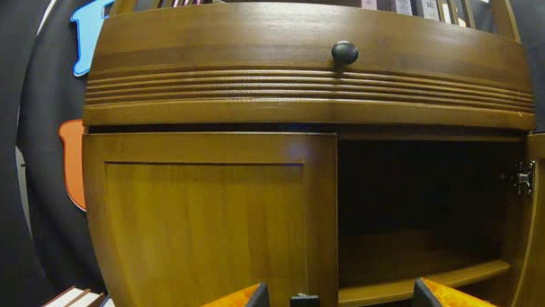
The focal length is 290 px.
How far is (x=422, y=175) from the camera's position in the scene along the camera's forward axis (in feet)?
1.65

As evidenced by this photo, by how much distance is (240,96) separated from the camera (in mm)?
230

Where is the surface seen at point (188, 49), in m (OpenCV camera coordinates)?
(-0.078, -0.100, 0.230)

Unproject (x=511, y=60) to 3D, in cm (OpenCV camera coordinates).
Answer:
(26.2, -12.8, 22.8)

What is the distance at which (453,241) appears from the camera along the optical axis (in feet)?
1.23

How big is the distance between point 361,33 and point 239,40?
0.350ft

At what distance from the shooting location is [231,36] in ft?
0.75

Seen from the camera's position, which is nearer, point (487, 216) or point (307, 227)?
point (307, 227)

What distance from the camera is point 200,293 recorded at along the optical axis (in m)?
0.24

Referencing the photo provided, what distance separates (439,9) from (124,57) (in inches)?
20.35

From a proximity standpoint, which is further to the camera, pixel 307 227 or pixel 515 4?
pixel 515 4

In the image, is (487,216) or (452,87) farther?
(487,216)

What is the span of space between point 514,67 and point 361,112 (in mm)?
208

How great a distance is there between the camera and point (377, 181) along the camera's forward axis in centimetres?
51.6

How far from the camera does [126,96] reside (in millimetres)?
229

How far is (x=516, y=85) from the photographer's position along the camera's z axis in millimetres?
227

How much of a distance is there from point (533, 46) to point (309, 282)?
1021mm

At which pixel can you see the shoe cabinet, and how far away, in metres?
(313,75), 0.229 metres
